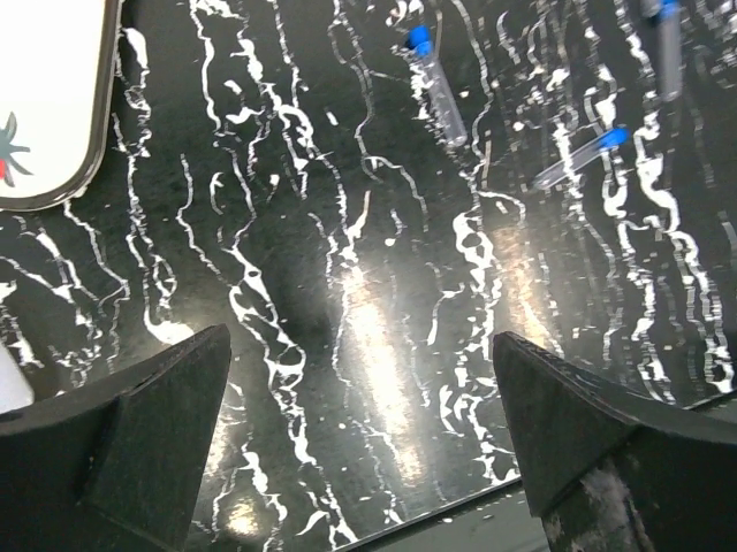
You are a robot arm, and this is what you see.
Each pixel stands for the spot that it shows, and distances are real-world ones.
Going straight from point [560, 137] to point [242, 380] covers 29.9 cm.
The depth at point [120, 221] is 28.6 cm.
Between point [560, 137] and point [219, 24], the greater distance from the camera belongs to point [560, 137].
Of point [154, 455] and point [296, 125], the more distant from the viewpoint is point [296, 125].
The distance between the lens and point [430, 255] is 32.6 cm.
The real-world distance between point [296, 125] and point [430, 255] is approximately 13.1 cm.
